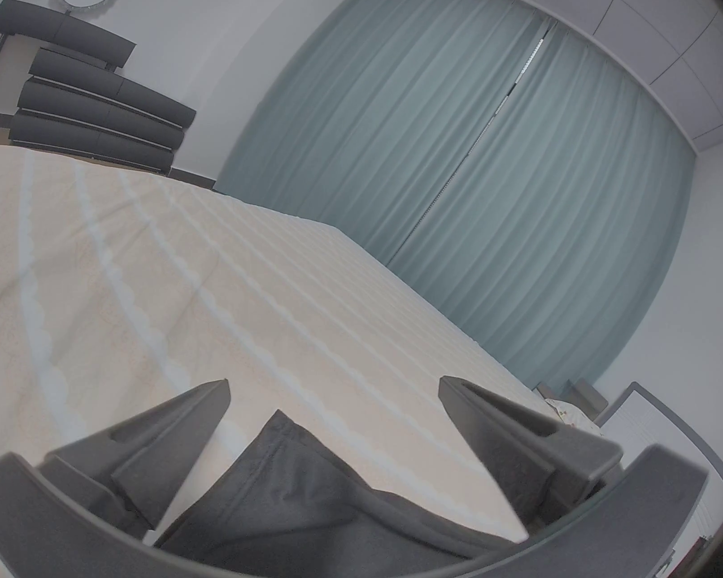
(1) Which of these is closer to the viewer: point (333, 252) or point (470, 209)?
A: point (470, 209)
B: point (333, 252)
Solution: B
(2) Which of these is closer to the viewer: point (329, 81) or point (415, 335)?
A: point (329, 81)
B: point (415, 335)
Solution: B
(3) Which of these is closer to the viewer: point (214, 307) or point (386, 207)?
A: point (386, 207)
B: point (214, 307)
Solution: B
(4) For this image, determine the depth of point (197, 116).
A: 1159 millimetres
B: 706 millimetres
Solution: A
